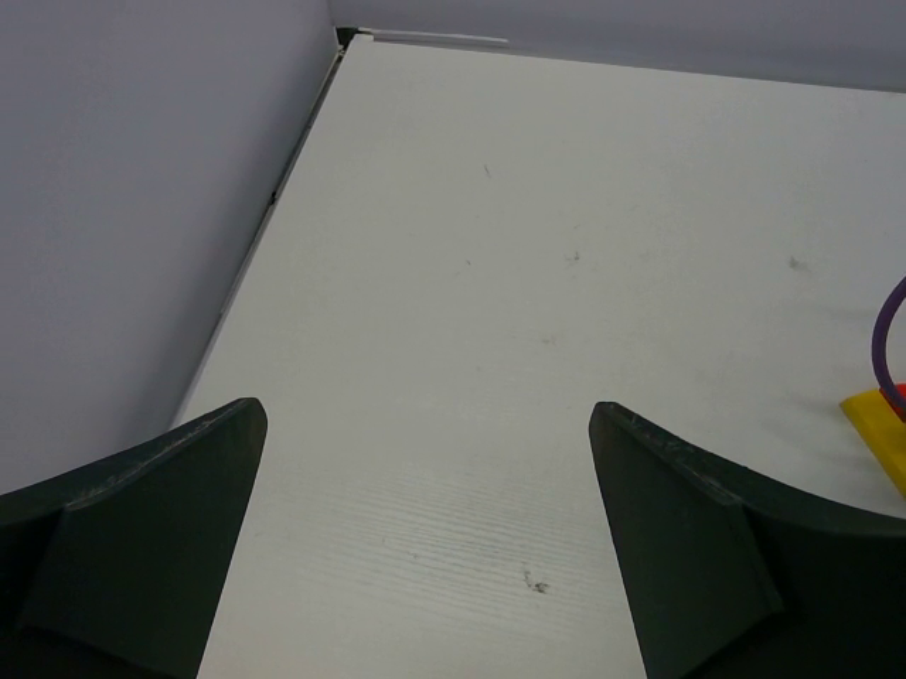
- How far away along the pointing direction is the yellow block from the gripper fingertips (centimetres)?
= 13.8
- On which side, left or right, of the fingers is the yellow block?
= right
